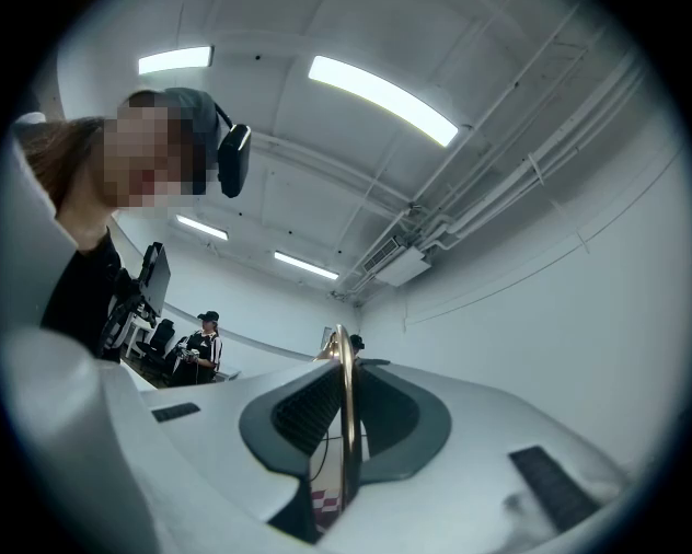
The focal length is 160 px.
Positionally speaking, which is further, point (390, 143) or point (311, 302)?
point (311, 302)

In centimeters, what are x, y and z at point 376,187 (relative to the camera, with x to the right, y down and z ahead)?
(42.0, -125.6, 212.7)

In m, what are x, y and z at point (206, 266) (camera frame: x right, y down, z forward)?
(-3.346, -0.243, 3.275)

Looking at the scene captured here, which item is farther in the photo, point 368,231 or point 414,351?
point 368,231

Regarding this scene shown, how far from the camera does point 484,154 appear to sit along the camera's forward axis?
1255mm

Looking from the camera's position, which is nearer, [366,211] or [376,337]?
[366,211]

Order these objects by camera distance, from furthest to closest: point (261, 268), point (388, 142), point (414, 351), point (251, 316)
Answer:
1. point (261, 268)
2. point (251, 316)
3. point (414, 351)
4. point (388, 142)

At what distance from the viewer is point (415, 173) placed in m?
1.87

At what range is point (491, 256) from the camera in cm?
157.8

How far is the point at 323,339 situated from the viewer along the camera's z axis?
3795 millimetres

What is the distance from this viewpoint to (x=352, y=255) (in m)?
3.41

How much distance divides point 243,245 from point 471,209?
4.17m

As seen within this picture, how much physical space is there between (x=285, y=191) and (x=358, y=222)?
1290 mm

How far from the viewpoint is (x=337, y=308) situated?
14.025ft

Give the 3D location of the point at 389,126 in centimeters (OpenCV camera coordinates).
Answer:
(49.1, -173.5, 146.5)

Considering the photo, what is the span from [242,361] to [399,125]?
471.6cm

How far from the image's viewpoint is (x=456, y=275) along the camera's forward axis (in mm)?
2028

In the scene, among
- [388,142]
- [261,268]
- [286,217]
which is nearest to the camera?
[388,142]

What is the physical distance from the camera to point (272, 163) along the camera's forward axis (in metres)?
1.81

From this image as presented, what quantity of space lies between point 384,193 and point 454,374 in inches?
99.74

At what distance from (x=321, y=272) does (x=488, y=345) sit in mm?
2633

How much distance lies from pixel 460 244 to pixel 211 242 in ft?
15.66

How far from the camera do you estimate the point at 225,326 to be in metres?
3.02
